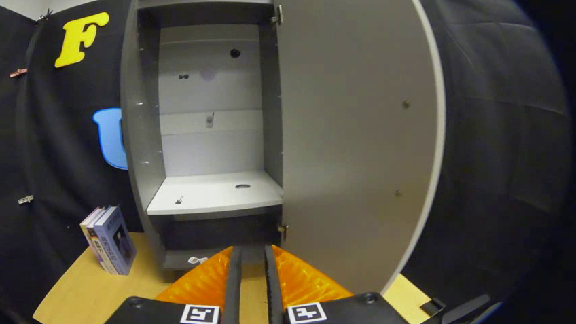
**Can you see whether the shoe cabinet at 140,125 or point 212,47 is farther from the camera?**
Point 212,47 is the farther one.

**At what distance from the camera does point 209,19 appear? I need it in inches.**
The camera is 20 in from point 209,19.

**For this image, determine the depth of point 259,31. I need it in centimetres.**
64 cm, roughly.

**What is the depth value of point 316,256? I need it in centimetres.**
Around 37 cm.

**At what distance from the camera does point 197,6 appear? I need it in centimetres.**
Depth: 38 cm.

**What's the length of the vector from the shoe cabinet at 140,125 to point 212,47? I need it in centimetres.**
About 40 cm.

